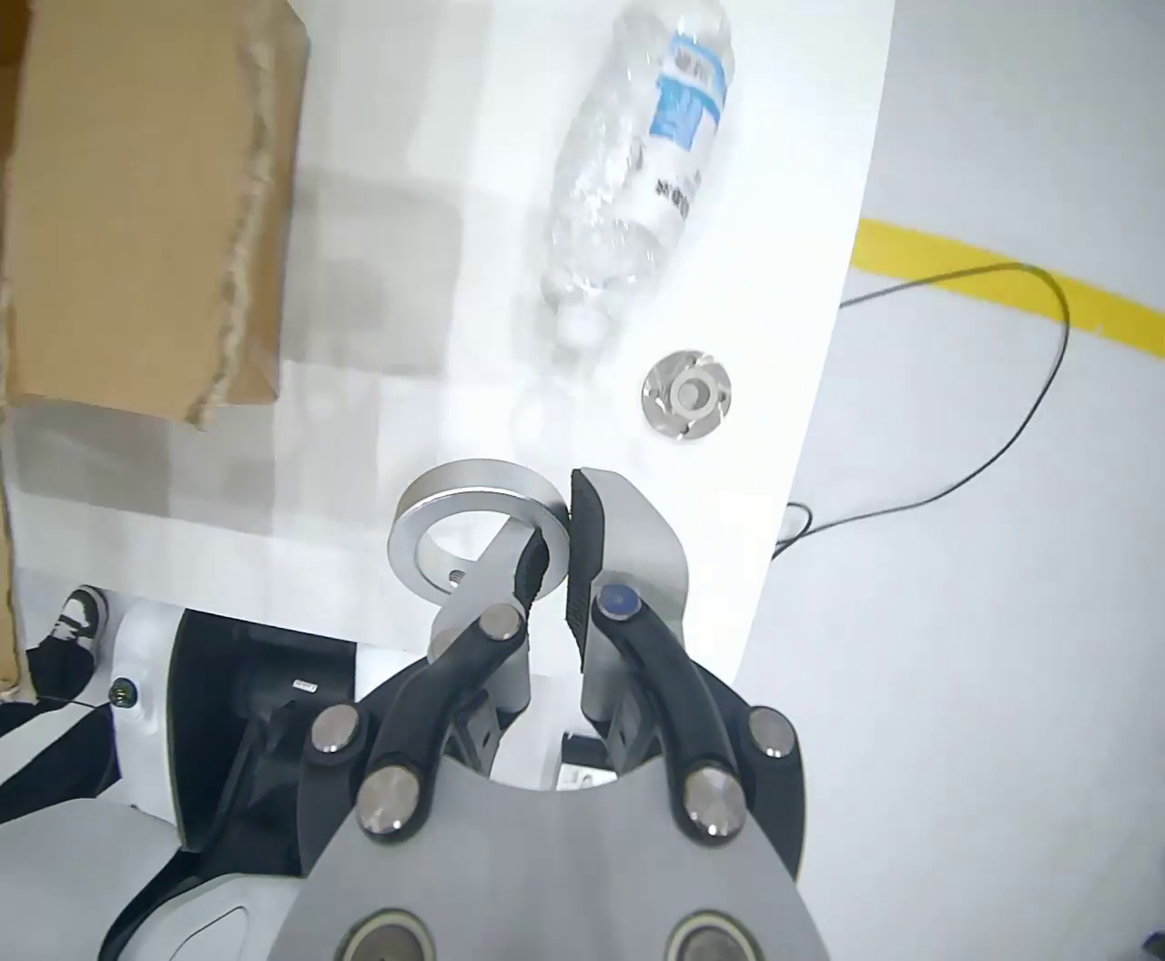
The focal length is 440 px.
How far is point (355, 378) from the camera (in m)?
0.296
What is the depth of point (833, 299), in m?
0.279
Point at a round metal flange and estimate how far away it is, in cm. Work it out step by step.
Pixel: (685, 389)
Edge pixels: (686, 350), (686, 440)
Span in the image = 440 - 350 = 90 px
Physical span ≈ 5.8 cm
Distance from the camera = focal length × physical span / span in the image = 440 × 5.8 / 90 = 28.4 cm
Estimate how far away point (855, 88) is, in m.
0.259
